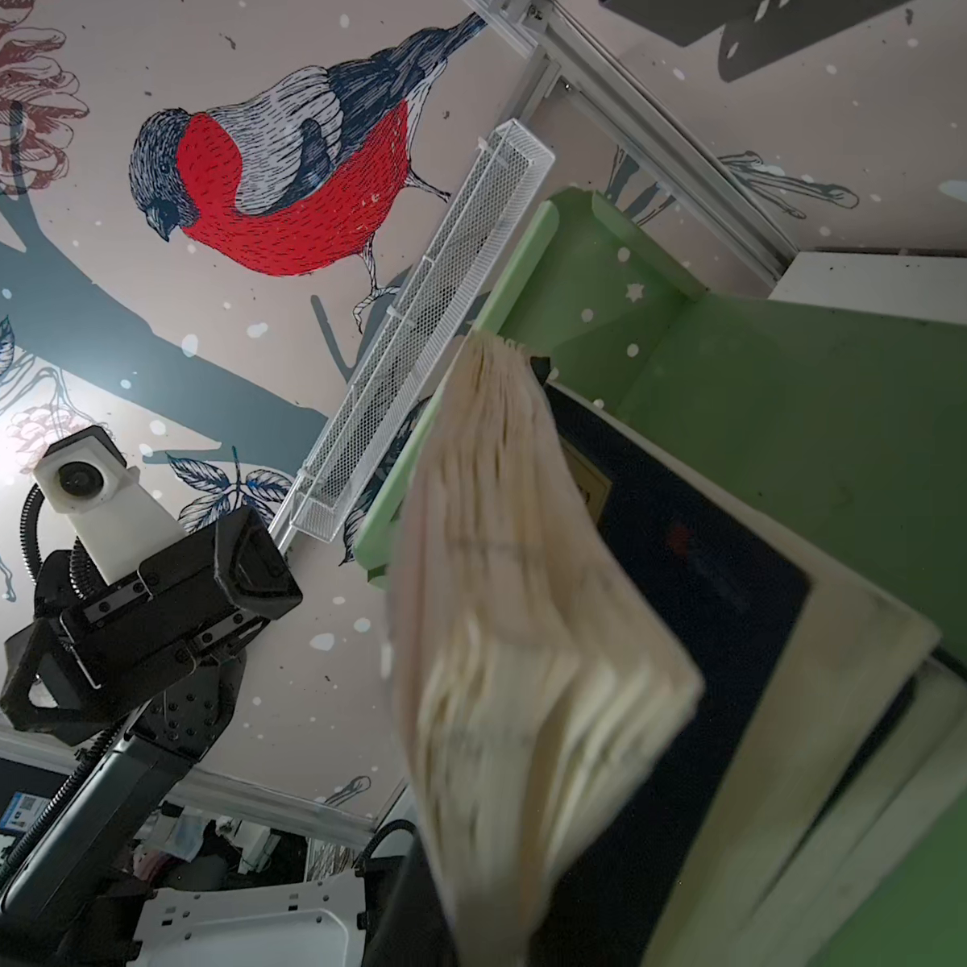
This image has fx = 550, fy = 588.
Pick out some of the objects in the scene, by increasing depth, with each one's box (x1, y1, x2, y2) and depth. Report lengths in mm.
green shelf bin: [354, 189, 708, 587]; 253 mm
white mesh tray: [272, 120, 554, 546]; 568 mm

